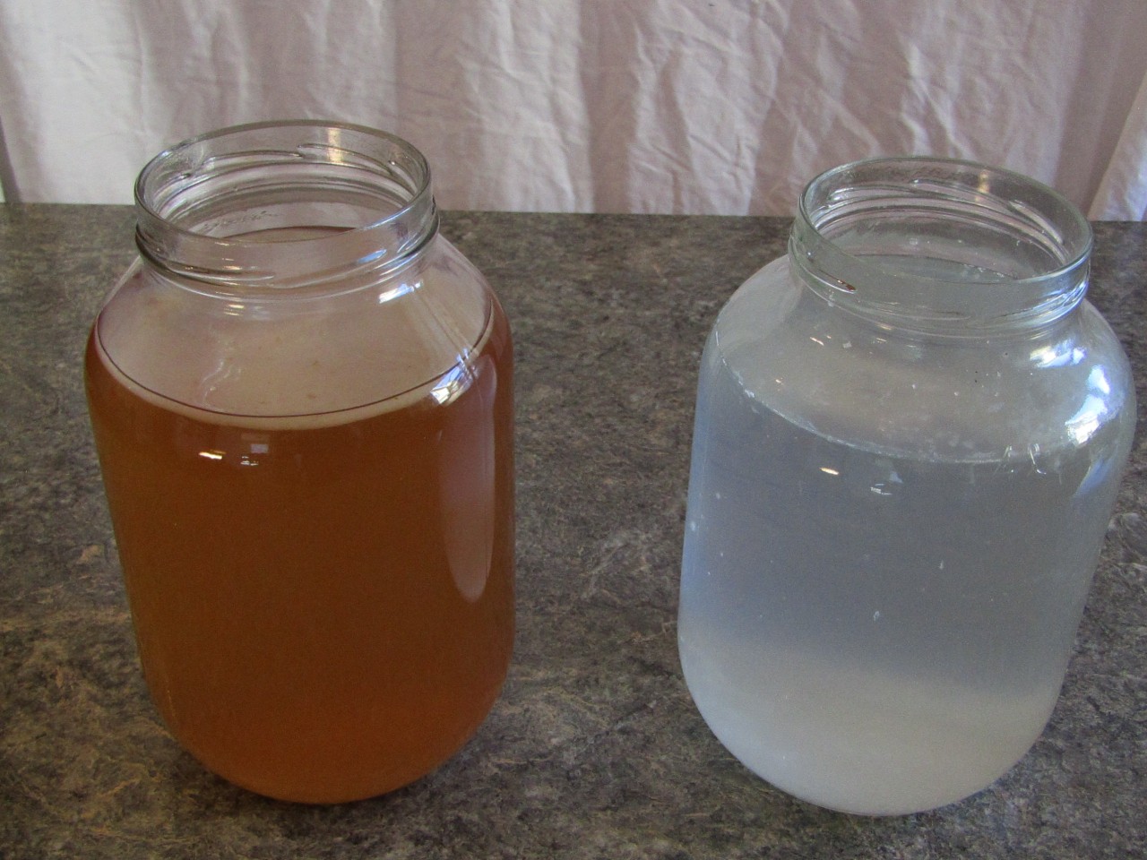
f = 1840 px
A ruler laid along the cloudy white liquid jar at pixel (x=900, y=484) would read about 24.3cm.
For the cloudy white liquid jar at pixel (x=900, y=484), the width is 15.5cm.
